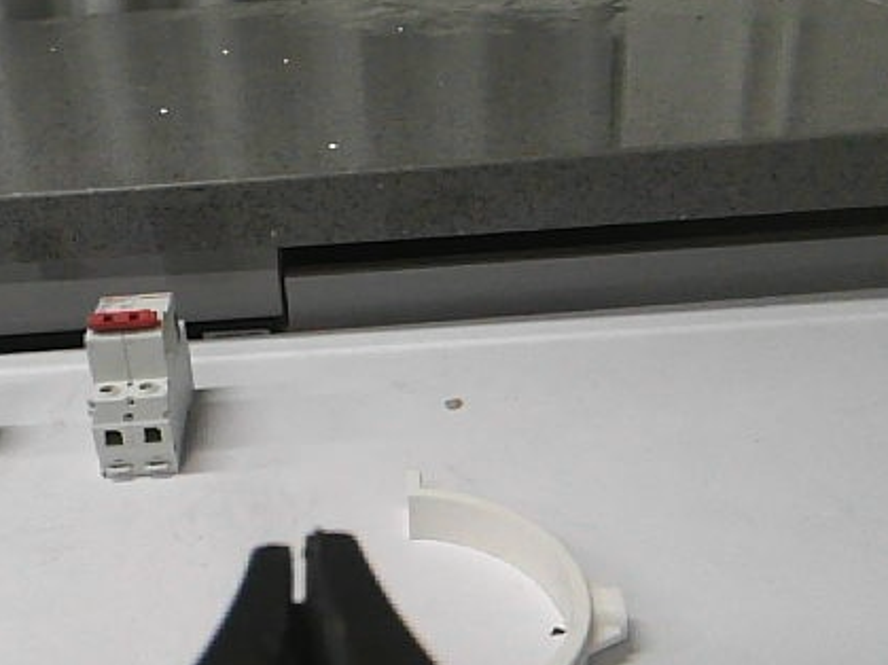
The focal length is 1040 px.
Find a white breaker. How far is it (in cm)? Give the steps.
Location: (134, 339)
Endpoints: (134, 294), (145, 474)
Size in the image = √((145 − 134)² + (474 − 294)²) = 180 px
True size ≈ 8.3 cm
Distance = focal length × true size / size in the image = 1040 × 8.3 / 180 = 48.0 cm
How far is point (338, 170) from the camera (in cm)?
54.5
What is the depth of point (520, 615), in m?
0.377
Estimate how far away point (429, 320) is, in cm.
59.9
